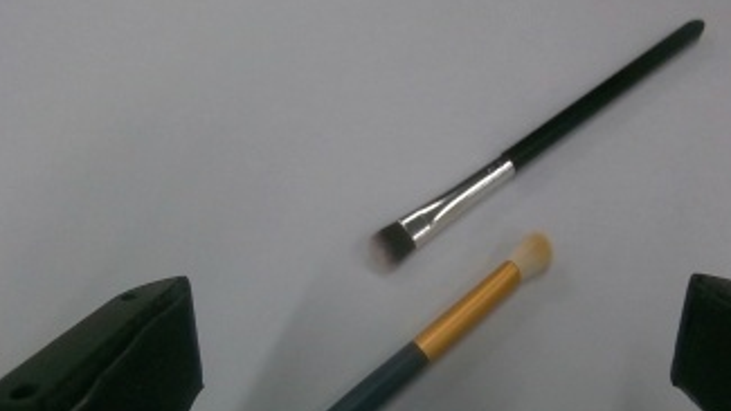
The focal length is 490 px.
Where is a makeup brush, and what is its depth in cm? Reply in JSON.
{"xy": [405, 234], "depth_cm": 14.3}
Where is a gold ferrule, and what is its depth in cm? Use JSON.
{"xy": [486, 295], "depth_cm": 13.4}
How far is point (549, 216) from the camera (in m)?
0.151
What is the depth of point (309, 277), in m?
0.141
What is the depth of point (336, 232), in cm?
14.7
